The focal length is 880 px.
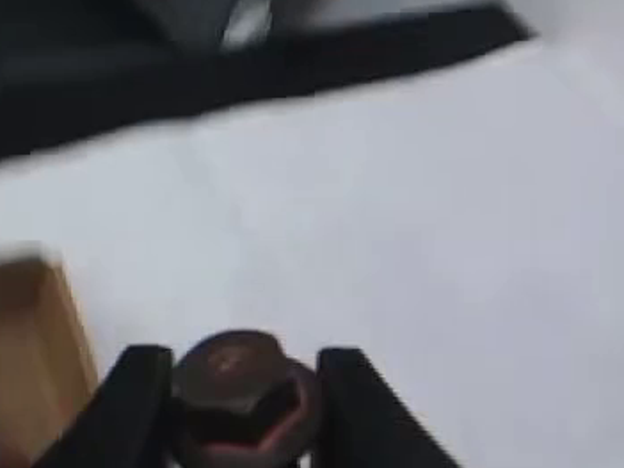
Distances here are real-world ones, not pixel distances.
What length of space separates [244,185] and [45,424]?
8.42 inches

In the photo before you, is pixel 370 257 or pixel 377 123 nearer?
pixel 370 257

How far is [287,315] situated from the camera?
534 mm

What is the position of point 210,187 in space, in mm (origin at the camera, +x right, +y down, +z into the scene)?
(-67, -31, 577)

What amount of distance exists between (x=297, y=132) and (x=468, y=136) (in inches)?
5.68

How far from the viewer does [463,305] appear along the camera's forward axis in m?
0.584

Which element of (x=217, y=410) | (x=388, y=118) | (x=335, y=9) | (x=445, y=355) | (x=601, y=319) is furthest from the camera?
(x=335, y=9)

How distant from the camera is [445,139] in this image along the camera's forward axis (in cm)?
68.5

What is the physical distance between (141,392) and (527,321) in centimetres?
51.9

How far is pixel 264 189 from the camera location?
592 mm

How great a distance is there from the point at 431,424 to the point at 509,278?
138 mm

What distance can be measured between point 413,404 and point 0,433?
23.0 cm

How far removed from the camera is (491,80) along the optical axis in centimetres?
75.4

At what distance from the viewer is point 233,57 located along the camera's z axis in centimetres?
67.2

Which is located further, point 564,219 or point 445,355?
point 564,219

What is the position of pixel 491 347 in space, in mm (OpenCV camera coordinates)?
(111, 70, 569)

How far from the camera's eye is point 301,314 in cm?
53.7

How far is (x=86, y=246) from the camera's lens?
1.695 ft

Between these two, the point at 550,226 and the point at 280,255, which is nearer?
the point at 280,255

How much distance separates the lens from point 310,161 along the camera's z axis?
62.4 centimetres

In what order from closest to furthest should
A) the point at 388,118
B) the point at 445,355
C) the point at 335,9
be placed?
the point at 445,355 < the point at 388,118 < the point at 335,9

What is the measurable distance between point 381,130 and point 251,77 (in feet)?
0.351

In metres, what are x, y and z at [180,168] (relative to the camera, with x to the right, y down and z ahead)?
(-0.088, -0.044, 0.579)
